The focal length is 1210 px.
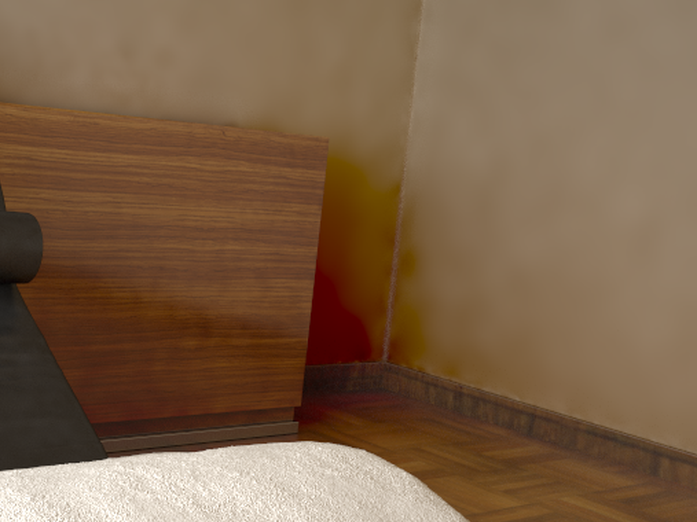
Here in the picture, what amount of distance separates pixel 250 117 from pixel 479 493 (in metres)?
1.43

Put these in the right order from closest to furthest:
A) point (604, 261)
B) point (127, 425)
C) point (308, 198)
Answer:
point (127, 425) → point (308, 198) → point (604, 261)

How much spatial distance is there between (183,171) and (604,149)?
4.55ft

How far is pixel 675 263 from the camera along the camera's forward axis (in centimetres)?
368

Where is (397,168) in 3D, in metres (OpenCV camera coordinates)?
(0.18, -0.34, 4.46)

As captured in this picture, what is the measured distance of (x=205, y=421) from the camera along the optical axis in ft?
11.5

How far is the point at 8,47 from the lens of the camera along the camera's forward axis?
333 centimetres

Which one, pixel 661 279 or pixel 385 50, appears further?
pixel 385 50

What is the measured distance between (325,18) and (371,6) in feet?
0.74

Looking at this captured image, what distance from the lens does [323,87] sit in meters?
4.16

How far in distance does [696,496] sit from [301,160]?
1465mm

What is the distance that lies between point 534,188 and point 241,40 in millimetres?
1085

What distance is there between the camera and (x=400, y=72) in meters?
4.40

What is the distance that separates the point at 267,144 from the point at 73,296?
73cm

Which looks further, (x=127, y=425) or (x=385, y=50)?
(x=385, y=50)

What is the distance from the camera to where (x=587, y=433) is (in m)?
3.90

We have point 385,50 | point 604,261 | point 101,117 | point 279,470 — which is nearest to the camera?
point 279,470

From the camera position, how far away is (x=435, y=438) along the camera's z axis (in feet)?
12.7

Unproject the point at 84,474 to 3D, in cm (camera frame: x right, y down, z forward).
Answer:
(-28, 23, 131)

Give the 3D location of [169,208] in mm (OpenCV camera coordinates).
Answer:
(-483, -143, 3260)

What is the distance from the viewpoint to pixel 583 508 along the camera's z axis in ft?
10.8

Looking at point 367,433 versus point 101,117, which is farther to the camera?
point 367,433

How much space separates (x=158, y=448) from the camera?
3363 millimetres
